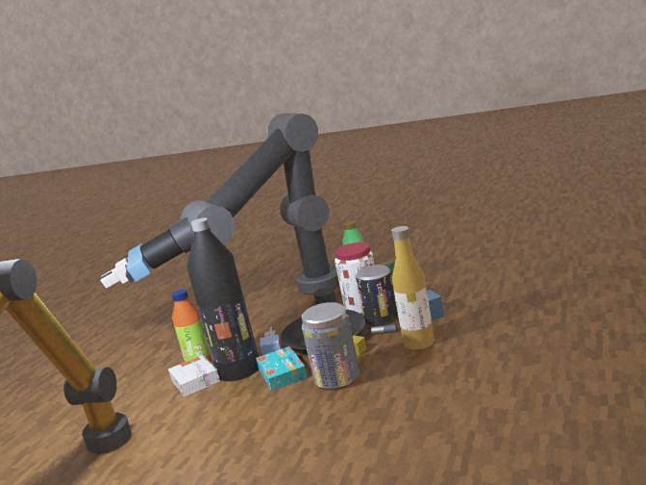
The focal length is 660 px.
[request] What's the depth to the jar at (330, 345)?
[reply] That's 3.7 feet.
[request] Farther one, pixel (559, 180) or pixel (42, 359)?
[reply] Probably pixel (559, 180).
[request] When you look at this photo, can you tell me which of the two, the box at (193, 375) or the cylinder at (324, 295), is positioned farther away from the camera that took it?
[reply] That would be the cylinder.
